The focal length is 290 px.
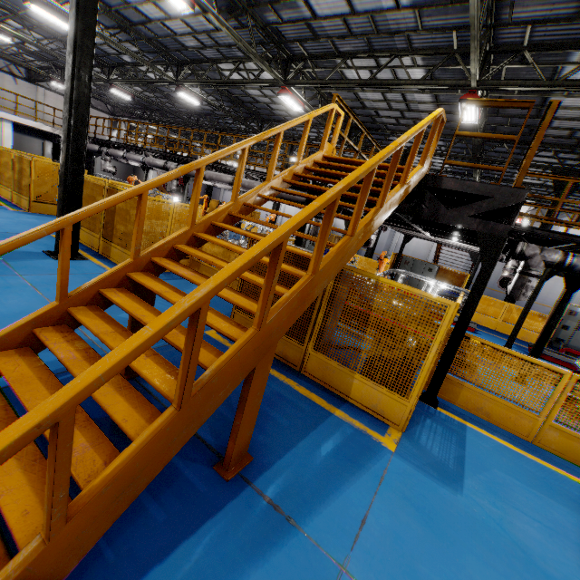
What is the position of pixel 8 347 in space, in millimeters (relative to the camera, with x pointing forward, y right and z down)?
(2910, -2824, 577)

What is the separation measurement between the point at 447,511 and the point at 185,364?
11.9ft

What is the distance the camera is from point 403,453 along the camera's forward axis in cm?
420

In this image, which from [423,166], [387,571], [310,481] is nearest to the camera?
[387,571]

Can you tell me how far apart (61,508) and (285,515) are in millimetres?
2054

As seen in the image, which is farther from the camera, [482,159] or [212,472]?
[482,159]

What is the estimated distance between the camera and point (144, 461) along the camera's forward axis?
79.0 inches

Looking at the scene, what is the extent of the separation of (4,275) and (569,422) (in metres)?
11.4

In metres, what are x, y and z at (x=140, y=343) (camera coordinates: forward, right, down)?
(1.64, -0.85, 0.30)

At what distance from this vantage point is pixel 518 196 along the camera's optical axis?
15.8 feet

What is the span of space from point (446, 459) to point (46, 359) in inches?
236

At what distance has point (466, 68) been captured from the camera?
916 centimetres

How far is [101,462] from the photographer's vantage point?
2.08 m

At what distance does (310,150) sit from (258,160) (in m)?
15.2

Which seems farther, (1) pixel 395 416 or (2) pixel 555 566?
(1) pixel 395 416

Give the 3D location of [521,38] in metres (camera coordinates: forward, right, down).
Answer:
(8.26, 6.59, -7.16)

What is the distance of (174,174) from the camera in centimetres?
369

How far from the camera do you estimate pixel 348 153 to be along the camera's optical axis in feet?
85.0

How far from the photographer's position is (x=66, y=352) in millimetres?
2818

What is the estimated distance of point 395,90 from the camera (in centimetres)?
1295

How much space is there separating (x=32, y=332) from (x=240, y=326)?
7.17 ft

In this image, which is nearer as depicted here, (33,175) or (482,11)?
(482,11)

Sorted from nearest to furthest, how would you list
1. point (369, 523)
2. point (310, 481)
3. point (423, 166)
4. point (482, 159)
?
point (369, 523) < point (310, 481) < point (423, 166) < point (482, 159)
